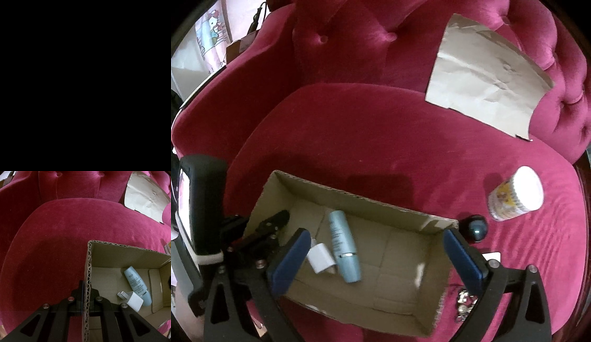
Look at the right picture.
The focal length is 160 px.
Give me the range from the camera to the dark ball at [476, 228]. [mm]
163 millimetres
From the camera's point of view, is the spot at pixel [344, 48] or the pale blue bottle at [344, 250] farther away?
The spot at pixel [344, 48]
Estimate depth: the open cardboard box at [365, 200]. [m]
0.148 metres
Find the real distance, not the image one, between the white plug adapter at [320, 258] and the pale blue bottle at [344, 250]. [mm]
29 millimetres
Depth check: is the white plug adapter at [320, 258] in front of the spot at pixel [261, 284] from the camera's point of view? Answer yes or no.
No
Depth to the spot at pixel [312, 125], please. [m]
0.286 metres
